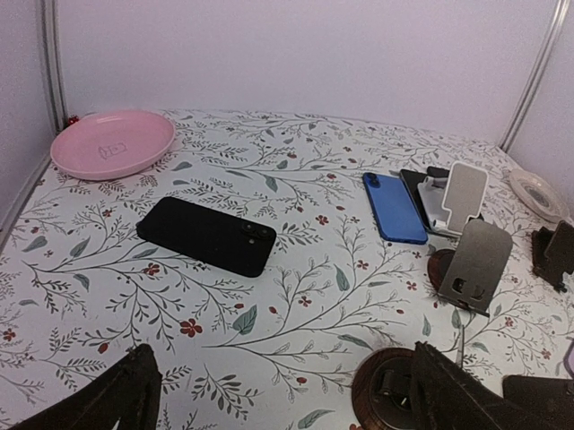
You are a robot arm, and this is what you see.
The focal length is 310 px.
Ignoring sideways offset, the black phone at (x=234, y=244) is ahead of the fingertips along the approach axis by 20.9 cm.
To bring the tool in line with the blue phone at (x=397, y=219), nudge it right.
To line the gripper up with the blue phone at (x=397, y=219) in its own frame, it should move 15.3 cm right and 9.3 cm down.
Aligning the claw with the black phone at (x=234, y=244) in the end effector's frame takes 5.3 cm left and 8.1 cm down.
